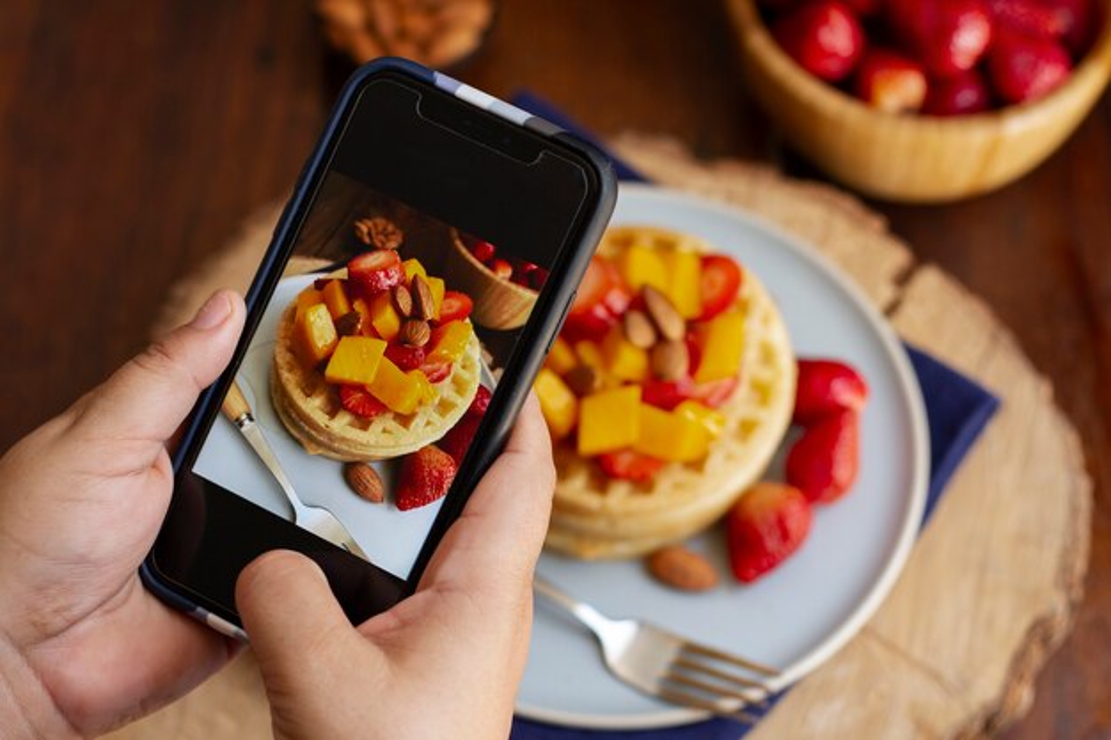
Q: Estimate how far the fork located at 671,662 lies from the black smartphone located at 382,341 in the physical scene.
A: I'd say 17.6 centimeters.
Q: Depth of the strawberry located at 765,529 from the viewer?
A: 69.6 centimeters.
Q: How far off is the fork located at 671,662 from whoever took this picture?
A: Roughly 68.3 centimeters.
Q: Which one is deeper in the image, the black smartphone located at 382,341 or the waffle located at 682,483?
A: Looks like the waffle.
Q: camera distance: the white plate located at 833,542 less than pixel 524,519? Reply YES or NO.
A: NO.
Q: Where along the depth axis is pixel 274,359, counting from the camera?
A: The depth is 59.3 centimeters.
